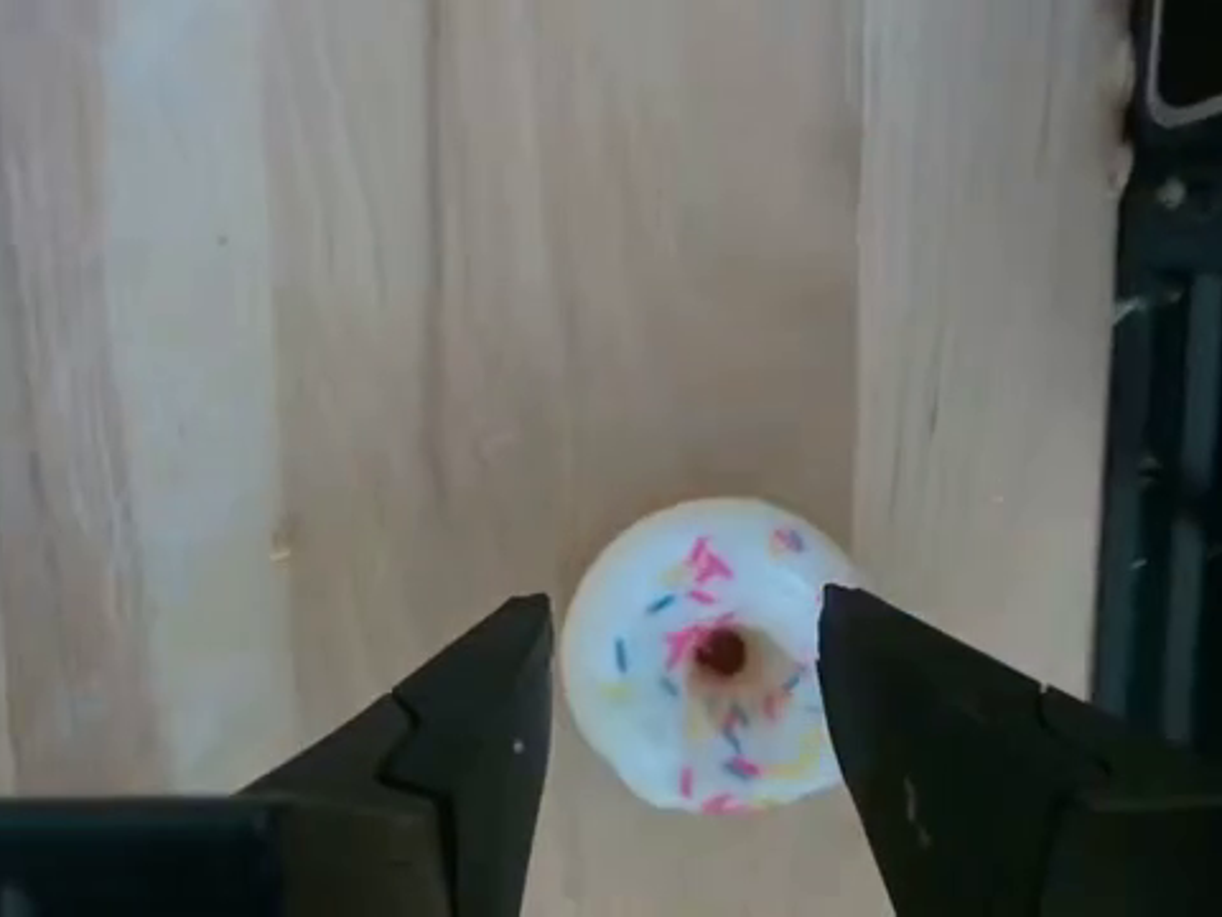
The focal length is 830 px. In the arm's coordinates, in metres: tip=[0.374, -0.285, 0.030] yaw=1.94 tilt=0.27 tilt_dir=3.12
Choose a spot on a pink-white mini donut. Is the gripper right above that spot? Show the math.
Pink-white mini donut: pixel (703, 661)
Going straight down, the gripper lands at: (657, 580)
Gap right in the image ≈ 0.007 m
Gap up in the image ≈ -0.012 m
Image right, in the arm's axes = (cos(yaw), sin(yaw)) = (cos(1.94), sin(1.94)) = (-0.361, 0.933)
Image up, in the arm's axes = (-sin(yaw), cos(yaw)) = (-0.933, -0.361)
Move = gap right · image right + gap up · image up = 0.007 · (-0.361, 0.933) + (-0.012) · (-0.933, -0.361) = (0.009, 0.011) m
New position = tip + move = (0.374, -0.285) + (0.009, 0.011) = (0.383, -0.274) m
Distance to move = √(0.009² + 0.011²) = 0.014 m
Lined up (within 0.02 m)? 0.014 < 0.02, so yes
